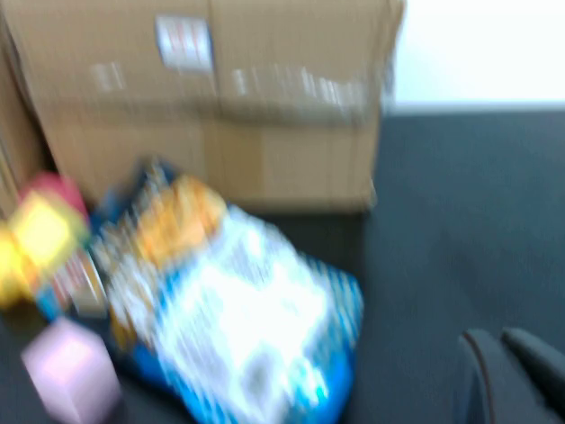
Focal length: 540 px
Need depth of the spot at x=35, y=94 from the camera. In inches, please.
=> roughly 17.9 in
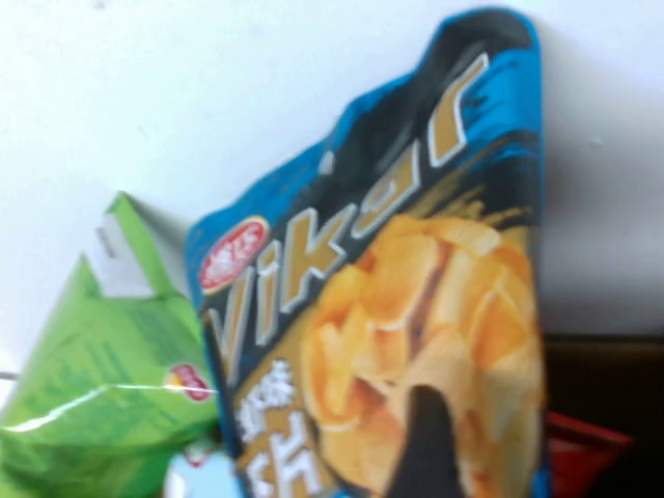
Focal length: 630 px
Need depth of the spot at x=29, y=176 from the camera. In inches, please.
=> roughly 11.2 in
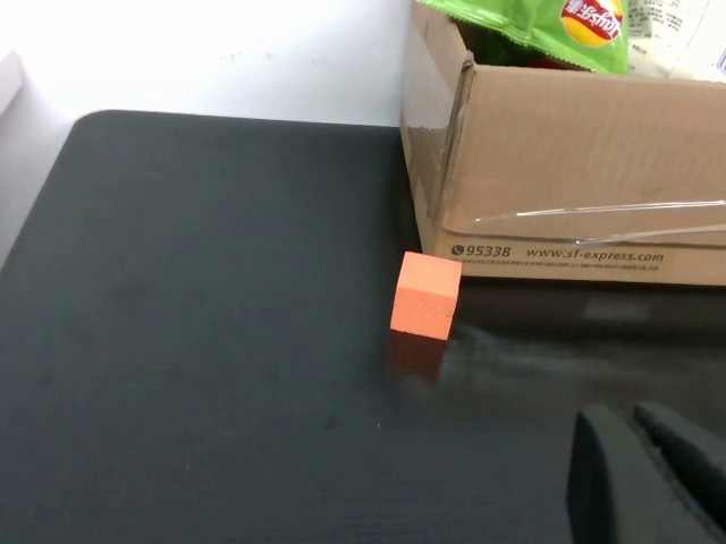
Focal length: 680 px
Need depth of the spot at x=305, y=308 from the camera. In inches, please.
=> roughly 16.5 in
